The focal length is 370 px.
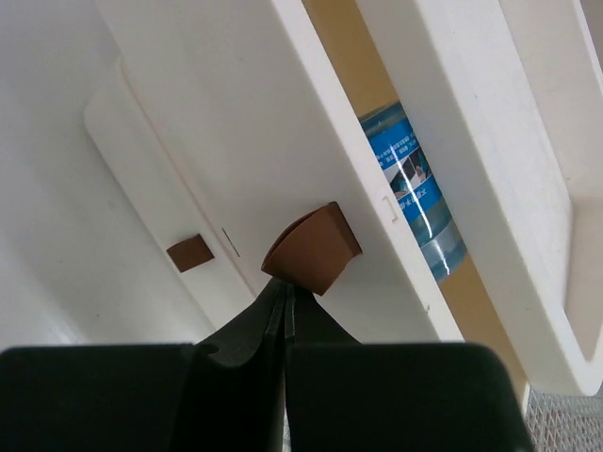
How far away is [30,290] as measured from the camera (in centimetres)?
23.7

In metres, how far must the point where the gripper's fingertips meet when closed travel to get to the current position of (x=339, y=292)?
0.022

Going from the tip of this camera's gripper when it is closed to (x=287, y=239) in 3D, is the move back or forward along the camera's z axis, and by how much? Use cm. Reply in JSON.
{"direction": "back", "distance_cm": 2.4}

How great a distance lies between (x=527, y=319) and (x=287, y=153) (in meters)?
0.123

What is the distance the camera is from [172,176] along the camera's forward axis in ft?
0.792

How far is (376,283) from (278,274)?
3.9cm

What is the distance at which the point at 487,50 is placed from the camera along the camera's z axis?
202 mm

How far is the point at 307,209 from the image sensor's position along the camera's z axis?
13.9 centimetres

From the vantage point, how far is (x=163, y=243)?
0.959ft

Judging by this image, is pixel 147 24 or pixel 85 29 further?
pixel 85 29

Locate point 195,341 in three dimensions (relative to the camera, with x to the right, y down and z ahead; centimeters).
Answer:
(-9.0, 9.4, 30.9)

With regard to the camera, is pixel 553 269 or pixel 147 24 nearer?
pixel 147 24

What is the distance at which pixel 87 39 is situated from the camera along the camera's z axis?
0.296 m

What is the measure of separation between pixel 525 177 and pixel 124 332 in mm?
282

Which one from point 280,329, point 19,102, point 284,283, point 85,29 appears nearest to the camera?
point 280,329

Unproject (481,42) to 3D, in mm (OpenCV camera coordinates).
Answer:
(95, -99, 197)

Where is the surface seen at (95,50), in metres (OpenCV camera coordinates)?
(-0.169, -0.145, 0.299)

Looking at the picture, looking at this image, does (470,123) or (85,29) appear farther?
(85,29)

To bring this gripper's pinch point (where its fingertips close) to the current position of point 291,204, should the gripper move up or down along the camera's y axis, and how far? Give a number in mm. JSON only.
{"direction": "up", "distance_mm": 28}

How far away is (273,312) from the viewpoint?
0.098 m

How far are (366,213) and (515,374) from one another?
0.396 feet

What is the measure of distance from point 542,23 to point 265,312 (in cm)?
27.1

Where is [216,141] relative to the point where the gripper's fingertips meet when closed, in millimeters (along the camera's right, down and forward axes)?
(-30, -54, 1)

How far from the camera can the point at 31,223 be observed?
245mm

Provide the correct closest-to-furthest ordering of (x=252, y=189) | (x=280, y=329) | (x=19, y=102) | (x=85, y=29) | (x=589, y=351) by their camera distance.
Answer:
(x=280, y=329) < (x=252, y=189) < (x=589, y=351) < (x=19, y=102) < (x=85, y=29)

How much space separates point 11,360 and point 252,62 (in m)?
0.110

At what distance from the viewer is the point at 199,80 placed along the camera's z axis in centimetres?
13.8
